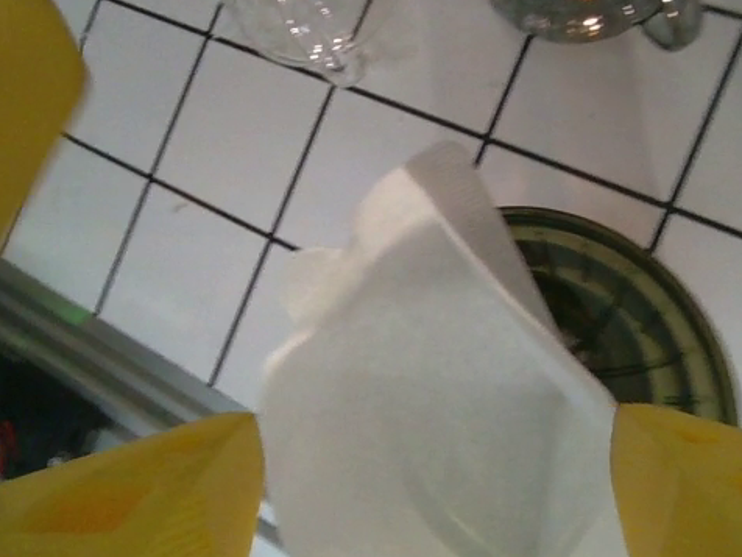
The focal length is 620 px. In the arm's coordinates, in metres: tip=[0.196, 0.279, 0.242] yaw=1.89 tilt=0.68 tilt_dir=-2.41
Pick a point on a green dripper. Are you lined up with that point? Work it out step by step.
Green dripper: pixel (655, 317)
Spot straight below the gripper: (524, 379)
Error right in the picture ≈ 0.035 m
Error up in the picture ≈ 0.017 m
Picture right, in the arm's axes = (cos(yaw), sin(yaw)) = (cos(1.89), sin(1.89)) = (-0.314, 0.949)
Picture up, in the arm's axes = (-sin(yaw), cos(yaw)) = (-0.949, -0.314)
Move = error right · picture right + error up · picture up = 0.035 · (-0.314, 0.949) + 0.017 · (-0.949, -0.314) = (-0.027, 0.028) m
Goal = tip + move = (0.196, 0.279) + (-0.027, 0.028) = (0.169, 0.307) m
Length of the move = √((-0.027)² + 0.028²) = 0.039 m
Lined up (within 0.02 m)? 0.039 ≥ 0.02, so no
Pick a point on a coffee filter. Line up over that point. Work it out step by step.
Coffee filter: pixel (437, 426)
Spot straight below the gripper: (524, 379)
Error right in the picture ≈ -0.023 m
Error up in the picture ≈ -0.012 m
Picture right, in the arm's axes = (cos(yaw), sin(yaw)) = (cos(1.89), sin(1.89)) = (-0.314, 0.949)
Picture up, in the arm's axes = (-sin(yaw), cos(yaw)) = (-0.949, -0.314)
Move = error right · picture right + error up · picture up = -0.023 · (-0.314, 0.949) + (-0.012) · (-0.949, -0.314) = (0.019, -0.018) m
Goal = tip + move = (0.196, 0.279) + (0.019, -0.018) = (0.215, 0.261) m
Length of the move = √(0.019² + (-0.018)²) = 0.026 m
Already lined up (within 0.02 m)? 0.026 ≥ 0.02, so no
